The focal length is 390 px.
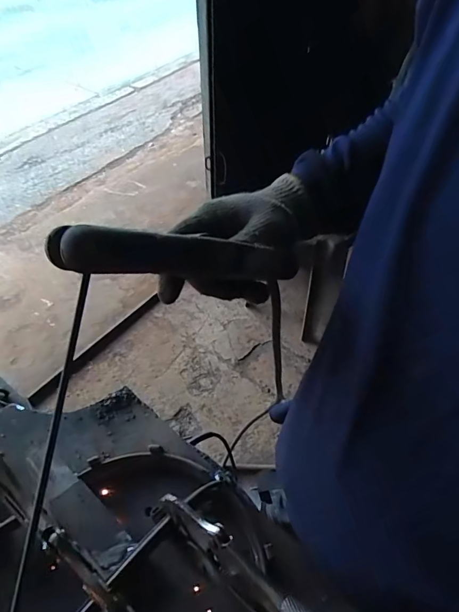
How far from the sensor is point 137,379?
1.39m

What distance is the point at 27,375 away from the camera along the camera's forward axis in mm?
1437

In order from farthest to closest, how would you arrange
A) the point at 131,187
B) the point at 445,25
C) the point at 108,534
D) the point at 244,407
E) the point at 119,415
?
the point at 131,187, the point at 244,407, the point at 119,415, the point at 108,534, the point at 445,25

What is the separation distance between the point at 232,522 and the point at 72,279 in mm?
1582

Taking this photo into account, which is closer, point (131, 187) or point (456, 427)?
point (456, 427)

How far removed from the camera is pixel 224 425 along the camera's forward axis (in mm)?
1268

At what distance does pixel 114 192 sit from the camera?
2.24 metres

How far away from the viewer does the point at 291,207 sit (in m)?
0.33

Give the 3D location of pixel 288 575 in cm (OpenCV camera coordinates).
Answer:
(5.1, 23.1, 33.8)

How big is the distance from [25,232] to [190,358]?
1.34 m

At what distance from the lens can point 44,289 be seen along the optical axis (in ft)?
5.63

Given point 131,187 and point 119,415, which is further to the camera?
point 131,187

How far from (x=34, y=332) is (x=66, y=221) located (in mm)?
878

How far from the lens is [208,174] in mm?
1550

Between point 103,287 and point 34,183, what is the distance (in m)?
1.25

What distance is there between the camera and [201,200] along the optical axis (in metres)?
2.16

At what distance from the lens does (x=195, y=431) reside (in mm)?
1252

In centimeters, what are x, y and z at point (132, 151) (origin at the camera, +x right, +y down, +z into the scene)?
(-65.9, -104.5, 266.4)

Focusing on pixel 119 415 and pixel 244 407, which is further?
pixel 244 407

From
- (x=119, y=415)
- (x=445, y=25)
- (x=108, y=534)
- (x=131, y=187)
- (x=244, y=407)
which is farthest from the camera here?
(x=131, y=187)

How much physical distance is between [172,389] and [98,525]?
109.9 centimetres

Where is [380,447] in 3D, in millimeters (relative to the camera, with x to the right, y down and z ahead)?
(89, 83, 232)

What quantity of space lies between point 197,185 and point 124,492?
6.578 ft
